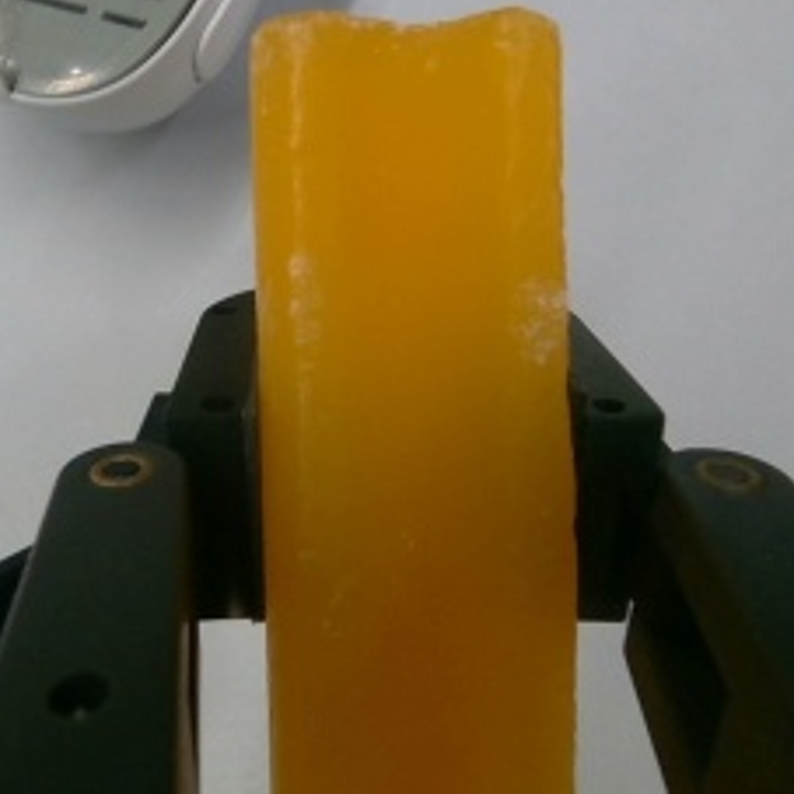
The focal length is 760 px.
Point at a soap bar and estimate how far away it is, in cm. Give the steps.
Pixel: (410, 299)
Opposite edges: (262, 409), (566, 399)
Apparent size = √((566 − 262)² + (409 − 399)²) = 304 px
Real size ≈ 3.2 cm
Depth = focal length × real size ÷ apparent size = 760 × 3.2 ÷ 304 = 8.0 cm
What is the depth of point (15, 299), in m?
0.228
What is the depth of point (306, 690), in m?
0.079
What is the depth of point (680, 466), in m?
0.076
